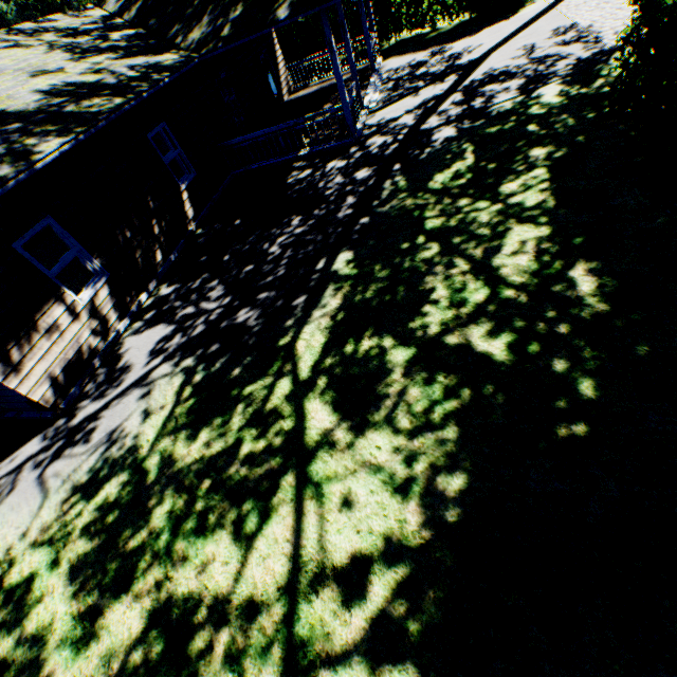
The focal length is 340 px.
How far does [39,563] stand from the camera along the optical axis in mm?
4906

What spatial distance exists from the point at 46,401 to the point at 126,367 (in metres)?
1.46

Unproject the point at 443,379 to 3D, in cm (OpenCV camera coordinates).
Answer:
(150, 58, 481)

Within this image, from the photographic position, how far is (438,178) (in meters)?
8.38

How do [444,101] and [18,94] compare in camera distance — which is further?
[444,101]

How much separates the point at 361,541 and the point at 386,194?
25.4ft

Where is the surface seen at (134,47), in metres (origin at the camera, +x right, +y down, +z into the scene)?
(-6.02, -8.62, 10.01)

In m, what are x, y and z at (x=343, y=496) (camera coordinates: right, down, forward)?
(0.06, 1.96, 4.20)

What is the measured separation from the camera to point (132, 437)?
234 inches

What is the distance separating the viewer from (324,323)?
6.30 metres

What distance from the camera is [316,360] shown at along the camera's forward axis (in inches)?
227

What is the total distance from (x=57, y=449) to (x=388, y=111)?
46.1 feet

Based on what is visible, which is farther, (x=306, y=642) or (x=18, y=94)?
(x=18, y=94)

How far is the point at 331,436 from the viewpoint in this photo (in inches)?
188

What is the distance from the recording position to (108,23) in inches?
462

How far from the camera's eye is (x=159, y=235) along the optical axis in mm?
9492

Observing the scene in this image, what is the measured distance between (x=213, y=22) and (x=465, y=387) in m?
12.5

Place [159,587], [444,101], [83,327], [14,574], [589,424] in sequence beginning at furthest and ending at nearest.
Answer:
[444,101]
[83,327]
[14,574]
[159,587]
[589,424]

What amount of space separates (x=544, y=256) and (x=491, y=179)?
2.94 meters

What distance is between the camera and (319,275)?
7297 millimetres

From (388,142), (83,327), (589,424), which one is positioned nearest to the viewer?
(589,424)

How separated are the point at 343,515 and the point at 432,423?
1595 millimetres

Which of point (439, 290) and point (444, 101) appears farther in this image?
point (444, 101)
